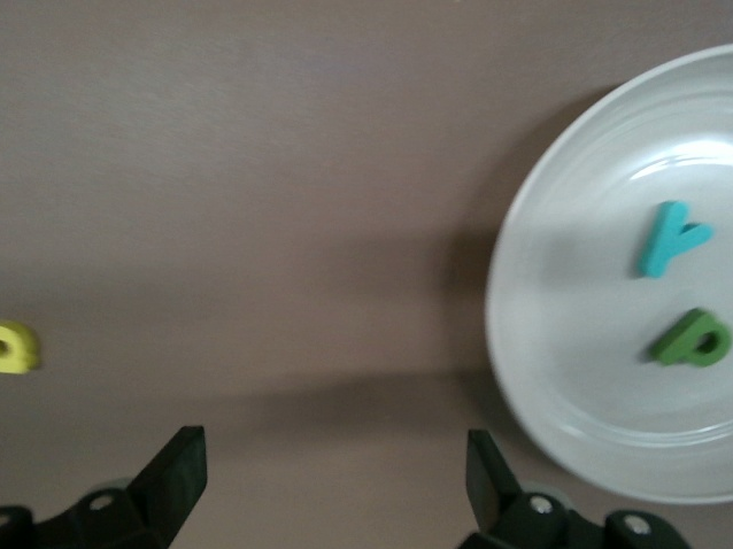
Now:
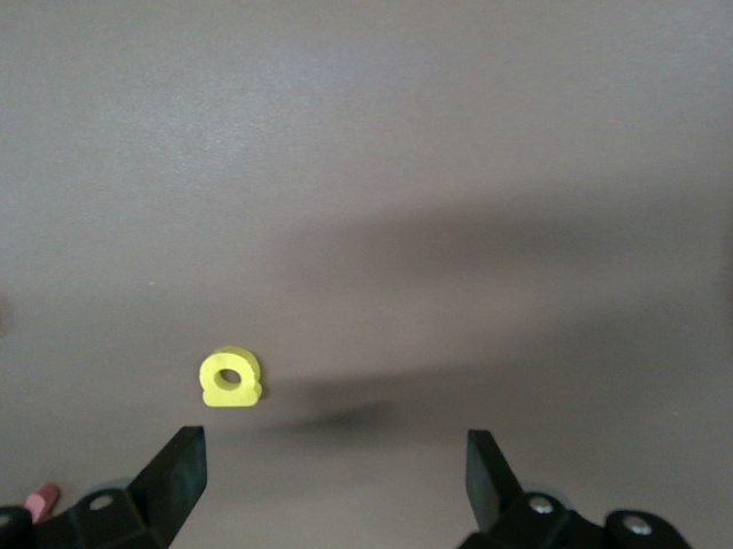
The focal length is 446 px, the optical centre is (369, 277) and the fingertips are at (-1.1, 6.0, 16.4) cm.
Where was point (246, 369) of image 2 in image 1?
[18, 341]
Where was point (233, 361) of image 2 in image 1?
[6, 333]
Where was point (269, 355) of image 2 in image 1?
[44, 332]
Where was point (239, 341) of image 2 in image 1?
[18, 317]
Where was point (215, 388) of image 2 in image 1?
out of view
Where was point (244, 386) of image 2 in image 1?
[15, 356]
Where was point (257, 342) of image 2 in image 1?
[32, 320]
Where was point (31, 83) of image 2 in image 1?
out of view
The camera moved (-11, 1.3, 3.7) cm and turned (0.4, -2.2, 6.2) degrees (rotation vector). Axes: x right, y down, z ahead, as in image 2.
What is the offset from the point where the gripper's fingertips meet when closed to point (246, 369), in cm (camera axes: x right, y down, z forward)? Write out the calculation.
Same point in image 1: (18, 341)
Lens distortion: small
Corrected for the turn = (18, 341) rotated by (-0.4, 2.2, -6.2) degrees = (53, 378)
Disparity in x = 53 - 246 = -193 px
Pixels from centre = 53 - 369 = -316 px
Depth = (focal length × move right - pixels from centre × move ahead) / disparity = (446 × (-11) - (-316) × 3.7) / (-193) = (-4906 - (-1169.2)) / (-193) = -3736.8 / (-193) = 19.4 cm
Right of the camera = (x - centre x) × depth / focal length = (246 - 369) × 19.4 / 446 = -5.4 cm
Down from the camera = (y - centre y) × depth / focal length = (369 - 277) × 19.4 / 446 = 4.0 cm
Offset = (right, down, depth) - fingertips = (-5.4, 4.0, 19.4) - (-1.1, 6.0, 16.4) = (-4.3, -2.0, 3.0) cm
Would closing now pinch that exact spot? no
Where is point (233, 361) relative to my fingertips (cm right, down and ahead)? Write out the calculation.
Same point in image 1: (6, 333)
Lens distortion: small
Corrected for the turn = (6, 333) rotated by (-0.4, 2.2, -6.2) degrees = (41, 371)
Disparity in x = 41 - 233 = -192 px
Pixels from centre = 41 - 369 = -328 px
Depth = (focal length × move right - pixels from centre × move ahead) / disparity = (446 × (-11) - (-328) × 3.7) / (-192) = (-4906 - (-1213.6)) / (-192) = -3692.4 / (-192) = 19.2 cm
Right of the camera = (x - centre x) × depth / focal length = (233 - 369) × 19.2 / 446 = -5.9 cm
Down from the camera = (y - centre y) × depth / focal length = (361 - 277) × 19.2 / 446 = 3.6 cm
Offset = (right, down, depth) - fingertips = (-5.9, 3.6, 19.2) - (-1.1, 6.0, 16.4) = (-4.8, -2.4, 2.8) cm
Would closing now pinch that exact spot? no
